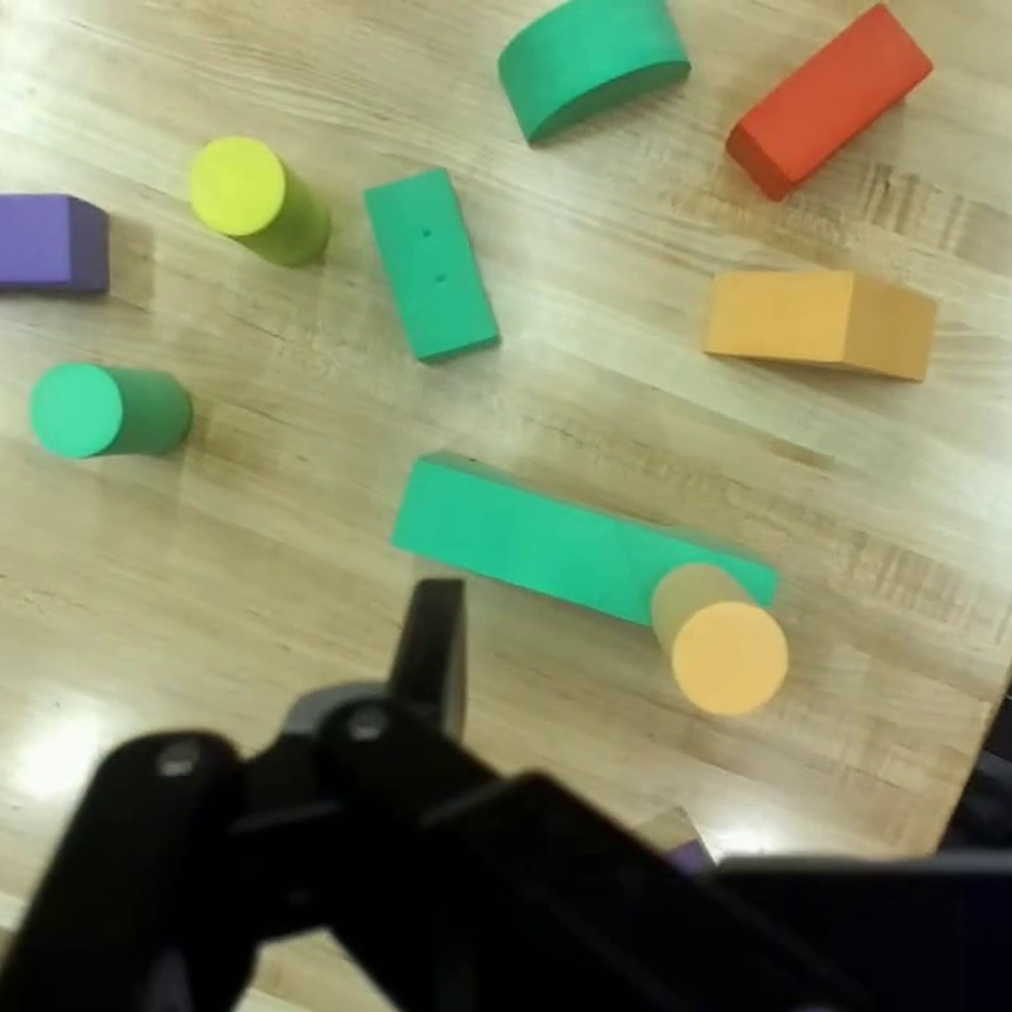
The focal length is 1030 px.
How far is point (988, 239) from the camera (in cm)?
46.8
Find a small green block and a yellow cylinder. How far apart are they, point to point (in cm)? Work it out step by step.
Small green block: at (575, 553), depth ≈ 40.4 cm
Yellow cylinder: at (256, 205), depth ≈ 39.8 cm
Gap in the image plane ≈ 18.2 cm
Depth gap = 40.4 − 39.8 = 0.6 cm
Total distance = √(gap in the image plane² + depth gap²) = √(18.2² + 0.6²) = 18.2 cm
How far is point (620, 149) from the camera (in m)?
0.467
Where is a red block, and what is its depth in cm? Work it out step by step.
Pixel: (856, 79)
Edges: (797, 68), (853, 135)
Size in the image = √((853 − 797)² + (135 − 68)²) = 87 px
True size ≈ 3.6 cm
Depth = focal length × true size / size in the image = 1030 × 3.6 / 87 = 42.6 cm
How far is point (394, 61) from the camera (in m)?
0.465
